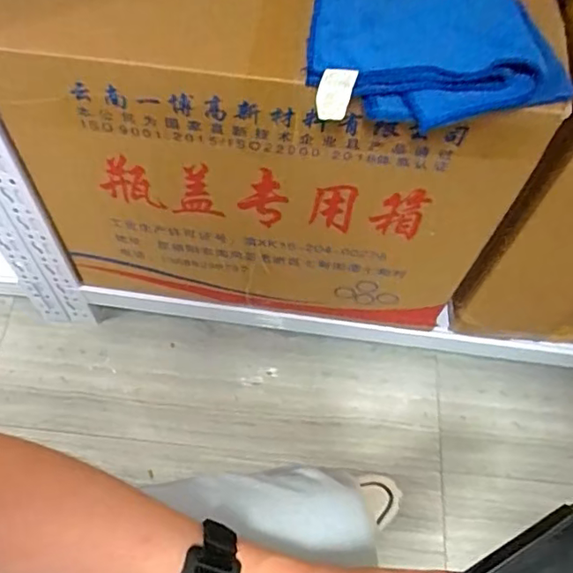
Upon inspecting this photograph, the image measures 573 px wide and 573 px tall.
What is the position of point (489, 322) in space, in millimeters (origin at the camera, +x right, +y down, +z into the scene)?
(317, 57, 908)

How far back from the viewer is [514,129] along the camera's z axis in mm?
570

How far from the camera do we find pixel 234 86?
552 mm

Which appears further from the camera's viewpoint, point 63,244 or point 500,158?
point 63,244

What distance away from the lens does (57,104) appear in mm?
607

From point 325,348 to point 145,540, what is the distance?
749mm

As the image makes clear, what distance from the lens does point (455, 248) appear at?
0.742 metres

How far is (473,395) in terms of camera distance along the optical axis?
3.479 feet

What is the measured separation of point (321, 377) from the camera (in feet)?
3.420

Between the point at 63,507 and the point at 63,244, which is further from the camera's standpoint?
the point at 63,244

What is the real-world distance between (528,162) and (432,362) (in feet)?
1.770

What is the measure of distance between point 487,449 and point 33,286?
84.1cm

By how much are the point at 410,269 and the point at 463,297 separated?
0.117m

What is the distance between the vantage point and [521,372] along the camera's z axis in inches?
42.72

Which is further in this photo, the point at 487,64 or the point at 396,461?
the point at 396,461

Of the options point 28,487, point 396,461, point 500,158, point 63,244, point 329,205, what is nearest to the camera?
point 28,487

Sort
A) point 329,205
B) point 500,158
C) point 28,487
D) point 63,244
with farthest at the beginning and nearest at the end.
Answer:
point 63,244 > point 329,205 > point 500,158 > point 28,487

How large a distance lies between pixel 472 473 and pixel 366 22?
73.7cm

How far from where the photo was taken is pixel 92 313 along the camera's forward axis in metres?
1.043

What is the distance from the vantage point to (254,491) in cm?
42.0

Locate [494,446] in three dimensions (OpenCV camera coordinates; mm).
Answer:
(368, 284, 1013)

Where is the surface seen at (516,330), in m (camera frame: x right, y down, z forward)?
(0.365, 0.071, 0.925)
